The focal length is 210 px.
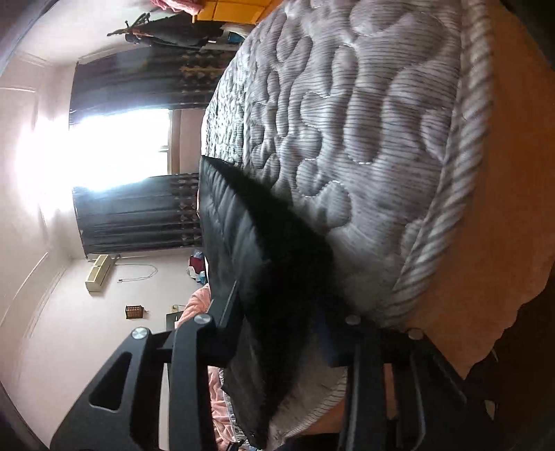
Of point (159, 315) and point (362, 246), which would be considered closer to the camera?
point (362, 246)

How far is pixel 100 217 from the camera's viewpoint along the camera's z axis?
2.700m

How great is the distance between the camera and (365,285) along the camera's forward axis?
8.4 centimetres

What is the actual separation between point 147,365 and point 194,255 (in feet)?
10.241

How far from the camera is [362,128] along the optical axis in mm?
70

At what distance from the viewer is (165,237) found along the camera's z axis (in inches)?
131.67

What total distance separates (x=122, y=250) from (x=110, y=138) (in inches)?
78.03

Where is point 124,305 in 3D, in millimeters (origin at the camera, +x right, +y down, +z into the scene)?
(-2101, 1065, 2178)

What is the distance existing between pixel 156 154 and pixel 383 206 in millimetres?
3687

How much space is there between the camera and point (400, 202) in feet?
0.209

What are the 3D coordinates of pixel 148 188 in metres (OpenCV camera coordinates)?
(-2.083, -0.619, 2.923)

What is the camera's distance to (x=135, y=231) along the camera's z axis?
3064 mm

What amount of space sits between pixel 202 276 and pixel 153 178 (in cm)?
174.6

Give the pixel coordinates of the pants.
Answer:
[242, 249]

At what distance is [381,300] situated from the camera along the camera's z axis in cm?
7.7

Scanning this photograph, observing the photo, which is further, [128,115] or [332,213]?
[128,115]

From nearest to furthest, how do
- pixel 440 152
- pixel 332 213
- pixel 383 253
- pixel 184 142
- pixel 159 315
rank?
pixel 440 152, pixel 383 253, pixel 332 213, pixel 159 315, pixel 184 142

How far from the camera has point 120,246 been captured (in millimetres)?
3016
